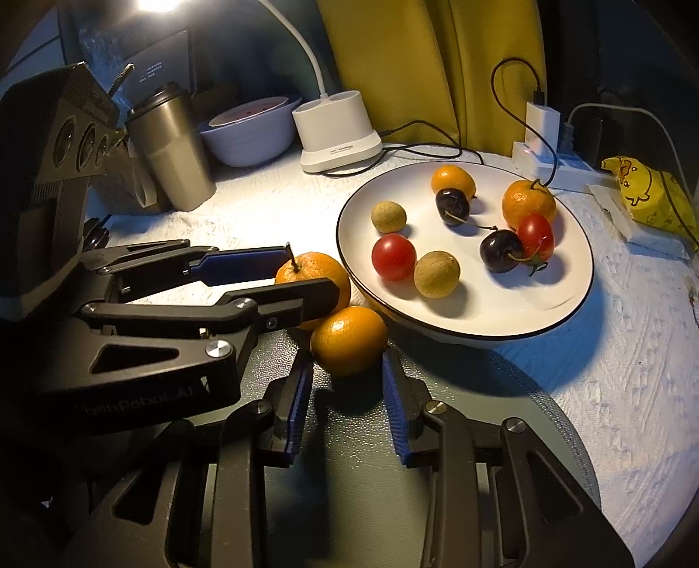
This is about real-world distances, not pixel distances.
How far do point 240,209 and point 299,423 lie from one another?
0.826 feet

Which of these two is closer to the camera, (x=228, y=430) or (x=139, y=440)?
(x=228, y=430)

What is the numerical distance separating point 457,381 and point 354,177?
0.765 ft

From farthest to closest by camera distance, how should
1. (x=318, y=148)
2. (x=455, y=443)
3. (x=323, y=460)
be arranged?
1. (x=318, y=148)
2. (x=323, y=460)
3. (x=455, y=443)

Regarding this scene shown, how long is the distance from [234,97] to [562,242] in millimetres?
514

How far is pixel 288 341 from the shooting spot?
153mm

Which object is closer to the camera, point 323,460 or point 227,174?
point 323,460

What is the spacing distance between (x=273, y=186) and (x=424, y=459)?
0.30 meters

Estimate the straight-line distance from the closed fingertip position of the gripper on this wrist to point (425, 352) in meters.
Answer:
0.04

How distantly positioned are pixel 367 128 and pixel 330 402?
31.7 cm

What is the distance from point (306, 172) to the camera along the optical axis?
0.995 feet

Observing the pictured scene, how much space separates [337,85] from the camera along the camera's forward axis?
0.29 metres

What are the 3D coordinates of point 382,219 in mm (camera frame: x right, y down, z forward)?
(25, -46, 183)

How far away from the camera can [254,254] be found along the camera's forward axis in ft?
0.47

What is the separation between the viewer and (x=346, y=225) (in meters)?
0.18

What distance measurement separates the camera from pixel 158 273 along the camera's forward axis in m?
0.12

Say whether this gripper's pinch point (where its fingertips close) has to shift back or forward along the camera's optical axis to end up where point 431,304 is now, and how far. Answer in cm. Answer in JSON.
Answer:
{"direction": "forward", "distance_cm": 2.0}

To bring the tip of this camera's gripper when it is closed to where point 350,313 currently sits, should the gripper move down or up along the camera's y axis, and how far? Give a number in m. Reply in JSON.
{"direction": "up", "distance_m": 0.024}

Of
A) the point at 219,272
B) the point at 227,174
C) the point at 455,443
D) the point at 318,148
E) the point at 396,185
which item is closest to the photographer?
the point at 455,443

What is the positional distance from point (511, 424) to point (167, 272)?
16.5 cm

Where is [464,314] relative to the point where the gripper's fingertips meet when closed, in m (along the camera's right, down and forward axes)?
(0.065, -0.020, 0.011)

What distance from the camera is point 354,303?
0.549 ft

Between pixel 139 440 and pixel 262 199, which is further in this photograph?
pixel 262 199

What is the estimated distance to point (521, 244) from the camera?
13.7 centimetres

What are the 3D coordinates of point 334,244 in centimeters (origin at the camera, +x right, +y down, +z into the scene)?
(-0.9, -3.2, 20.6)

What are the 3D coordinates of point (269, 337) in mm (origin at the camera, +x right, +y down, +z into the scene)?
(-46, 31, 157)

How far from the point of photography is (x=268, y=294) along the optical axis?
0.339 feet
